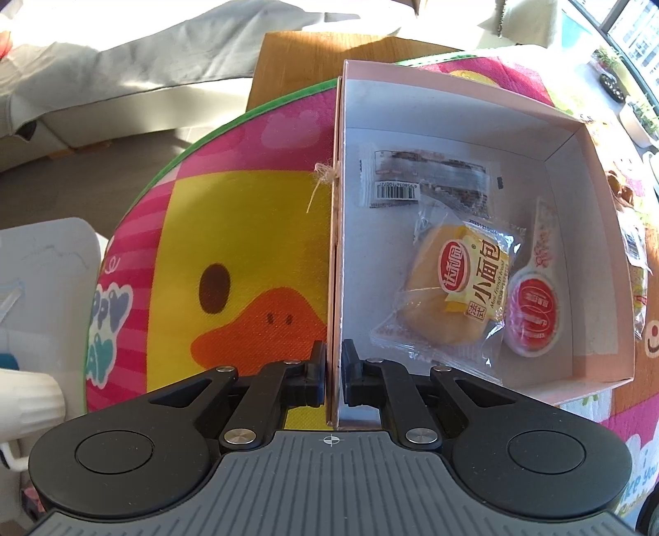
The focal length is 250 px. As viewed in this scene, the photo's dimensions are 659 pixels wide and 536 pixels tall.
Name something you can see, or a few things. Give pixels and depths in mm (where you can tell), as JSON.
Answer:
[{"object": "small bread packet", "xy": [453, 284]}, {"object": "pink cardboard box", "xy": [584, 164]}, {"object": "wooden table", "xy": [297, 62]}, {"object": "red round jelly cup", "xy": [533, 313]}, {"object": "dark snack packet", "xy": [428, 177], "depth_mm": 176}]

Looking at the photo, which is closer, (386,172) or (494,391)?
(494,391)

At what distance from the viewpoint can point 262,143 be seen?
0.190 meters

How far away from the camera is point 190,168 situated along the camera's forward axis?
18.5 cm

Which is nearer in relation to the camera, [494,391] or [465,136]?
[494,391]

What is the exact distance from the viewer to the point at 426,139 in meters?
0.181

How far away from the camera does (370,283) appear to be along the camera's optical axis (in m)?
0.166

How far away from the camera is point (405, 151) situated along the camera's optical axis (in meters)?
0.179

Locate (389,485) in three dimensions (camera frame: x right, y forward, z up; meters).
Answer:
(0.012, 0.035, -0.040)

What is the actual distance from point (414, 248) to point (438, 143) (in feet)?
0.331

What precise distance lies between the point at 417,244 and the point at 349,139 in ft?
0.321

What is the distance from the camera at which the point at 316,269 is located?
0.170 metres

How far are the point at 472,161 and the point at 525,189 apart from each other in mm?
60

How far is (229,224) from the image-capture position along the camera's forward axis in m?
0.176

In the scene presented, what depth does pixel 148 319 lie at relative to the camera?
159mm

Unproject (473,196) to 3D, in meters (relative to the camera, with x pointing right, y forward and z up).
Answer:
(0.116, 0.172, 0.063)

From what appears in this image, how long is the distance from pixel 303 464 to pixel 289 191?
0.175m
